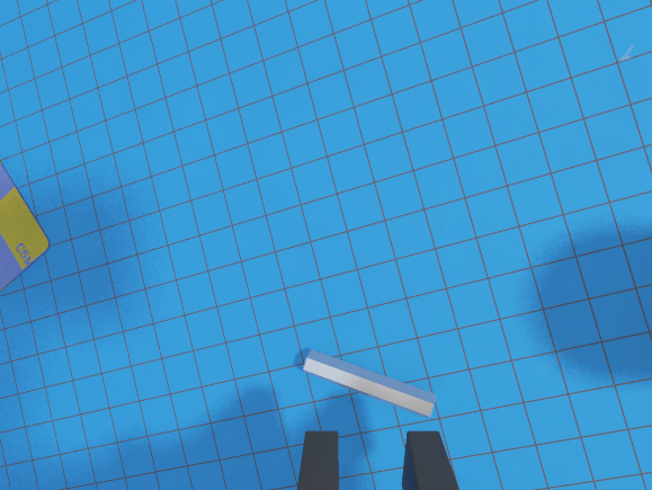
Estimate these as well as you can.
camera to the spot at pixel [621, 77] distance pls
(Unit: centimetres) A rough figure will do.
~12 cm
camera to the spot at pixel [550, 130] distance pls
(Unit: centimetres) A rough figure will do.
~13 cm
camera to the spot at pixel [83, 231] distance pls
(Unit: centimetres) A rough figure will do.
~16 cm
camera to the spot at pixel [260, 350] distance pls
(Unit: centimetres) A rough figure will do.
~15 cm
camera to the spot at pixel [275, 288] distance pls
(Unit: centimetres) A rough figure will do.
~14 cm
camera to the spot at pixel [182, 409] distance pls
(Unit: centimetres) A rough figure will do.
~15 cm
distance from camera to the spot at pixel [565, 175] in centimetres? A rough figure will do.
~12 cm
